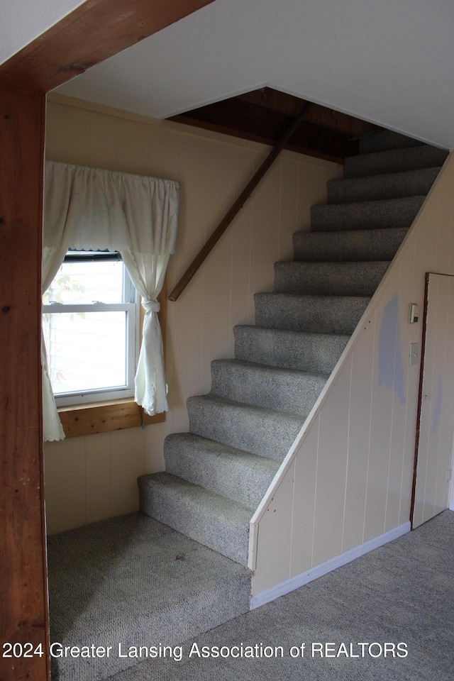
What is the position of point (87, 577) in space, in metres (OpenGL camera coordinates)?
(-0.62, -1.06, -2.71)

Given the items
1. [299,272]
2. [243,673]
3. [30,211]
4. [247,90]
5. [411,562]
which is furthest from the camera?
[299,272]

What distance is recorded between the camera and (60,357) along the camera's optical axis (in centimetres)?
314

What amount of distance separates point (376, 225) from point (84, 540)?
2.71m

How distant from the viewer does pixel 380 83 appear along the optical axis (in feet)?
8.74

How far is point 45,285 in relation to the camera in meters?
2.92

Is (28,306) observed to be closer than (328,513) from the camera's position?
Yes

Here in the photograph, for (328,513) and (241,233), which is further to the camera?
(241,233)

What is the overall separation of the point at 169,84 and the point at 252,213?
130 cm

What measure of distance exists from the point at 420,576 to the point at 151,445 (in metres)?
1.64

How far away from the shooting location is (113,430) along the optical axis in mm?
3350

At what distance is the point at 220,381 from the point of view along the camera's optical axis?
3754mm

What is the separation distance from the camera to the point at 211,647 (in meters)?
2.55

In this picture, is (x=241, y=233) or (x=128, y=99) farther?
(x=241, y=233)

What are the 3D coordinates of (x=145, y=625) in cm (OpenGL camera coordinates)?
(-33, -115, -245)

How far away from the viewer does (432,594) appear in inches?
121

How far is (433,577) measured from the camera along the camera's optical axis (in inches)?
128

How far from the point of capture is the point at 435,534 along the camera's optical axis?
3.82m

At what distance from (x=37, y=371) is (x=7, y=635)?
89cm

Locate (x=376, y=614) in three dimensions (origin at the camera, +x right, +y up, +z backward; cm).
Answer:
(70, -128, -284)

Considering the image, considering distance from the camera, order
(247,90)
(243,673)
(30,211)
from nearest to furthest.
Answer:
1. (30,211)
2. (243,673)
3. (247,90)

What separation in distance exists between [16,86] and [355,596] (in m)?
2.66

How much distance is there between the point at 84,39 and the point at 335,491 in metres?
2.48
